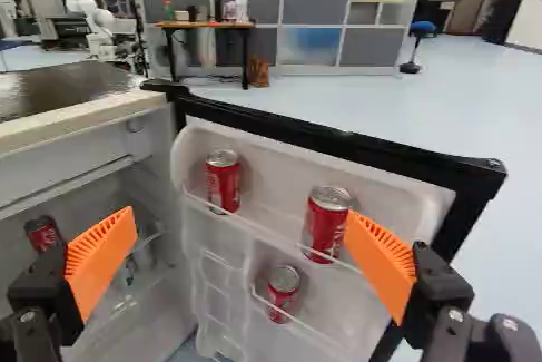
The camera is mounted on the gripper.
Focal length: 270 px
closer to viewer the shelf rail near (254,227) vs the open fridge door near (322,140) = The open fridge door
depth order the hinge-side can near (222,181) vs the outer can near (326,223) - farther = The hinge-side can
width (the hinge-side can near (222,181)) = 5 centimeters
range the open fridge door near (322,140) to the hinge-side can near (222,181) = 17 centimeters
